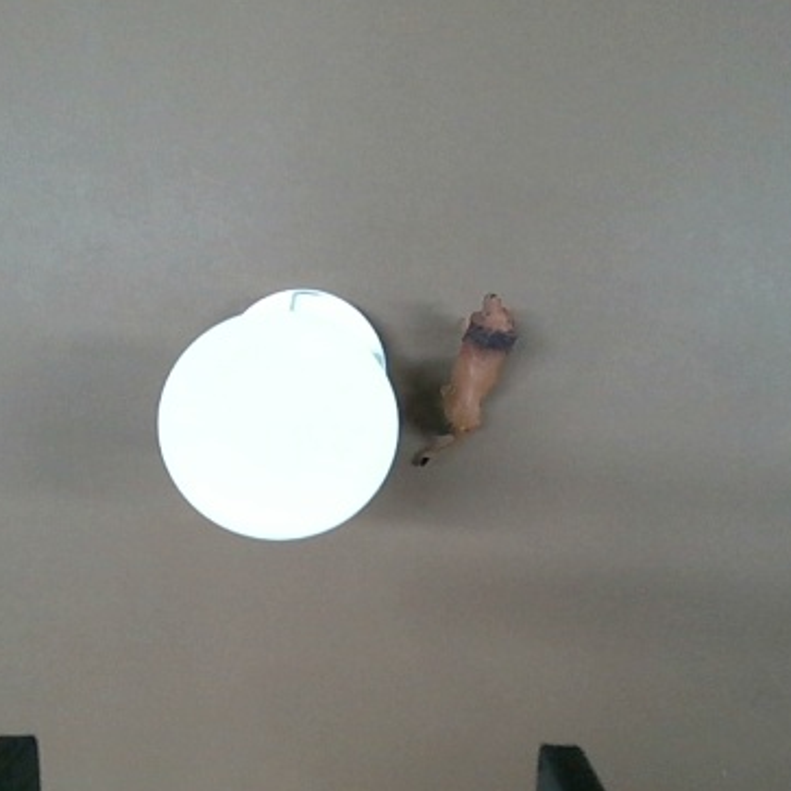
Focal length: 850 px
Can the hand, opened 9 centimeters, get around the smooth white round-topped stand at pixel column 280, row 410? no
